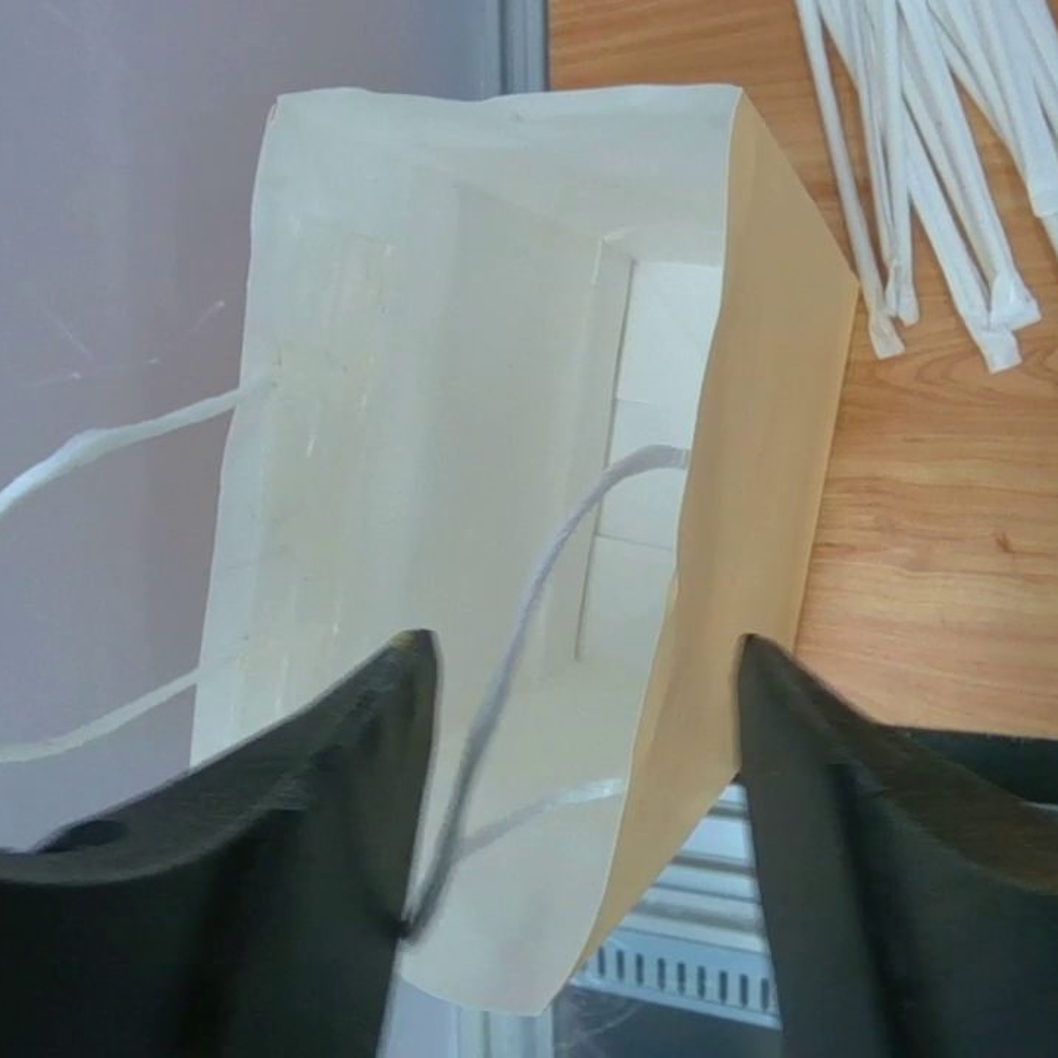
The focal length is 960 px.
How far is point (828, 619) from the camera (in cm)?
46.1
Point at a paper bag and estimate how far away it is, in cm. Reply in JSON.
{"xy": [554, 288], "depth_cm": 39.3}
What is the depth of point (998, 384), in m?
0.420
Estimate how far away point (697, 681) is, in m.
0.243
